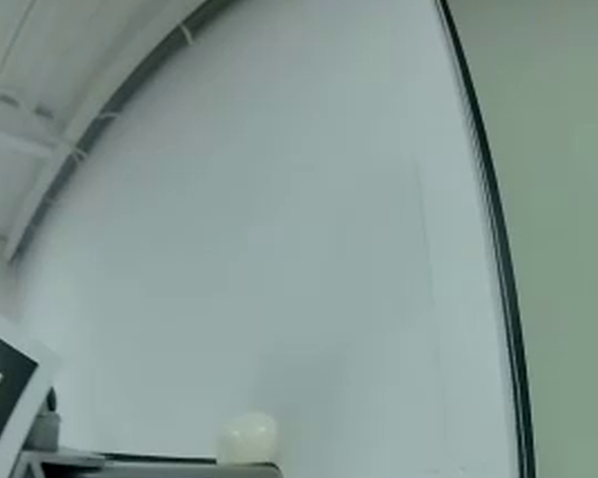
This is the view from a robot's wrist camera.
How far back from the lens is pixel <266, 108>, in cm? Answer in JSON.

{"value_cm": 105.3}

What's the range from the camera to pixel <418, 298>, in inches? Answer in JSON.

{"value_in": 21.6}

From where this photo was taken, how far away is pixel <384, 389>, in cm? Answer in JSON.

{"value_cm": 52.4}

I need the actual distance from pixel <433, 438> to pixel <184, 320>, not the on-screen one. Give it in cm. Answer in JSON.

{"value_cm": 76.8}

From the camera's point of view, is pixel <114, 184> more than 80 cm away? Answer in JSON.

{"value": true}

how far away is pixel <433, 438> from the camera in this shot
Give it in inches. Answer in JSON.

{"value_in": 17.2}

